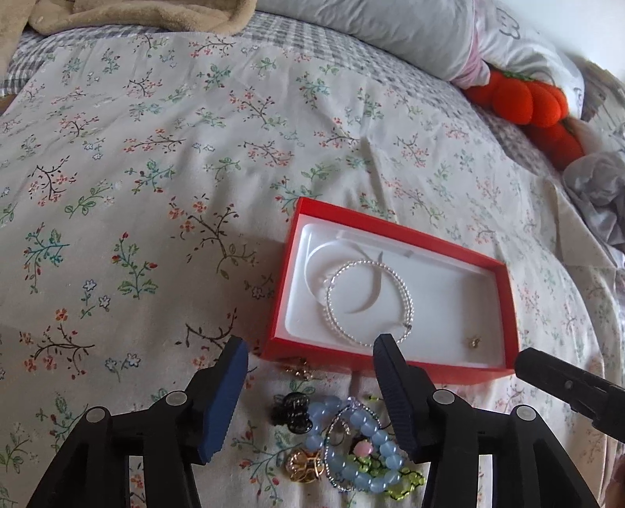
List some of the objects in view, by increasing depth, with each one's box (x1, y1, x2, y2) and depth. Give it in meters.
- blue bead bracelet: [305, 396, 404, 494], 0.150 m
- black hair claw clip: [271, 392, 313, 435], 0.152 m
- silver bead bracelet: [322, 397, 382, 492], 0.178 m
- silver bead bracelet: [324, 259, 414, 347], 0.187 m
- red box: [261, 198, 519, 385], 0.202 m

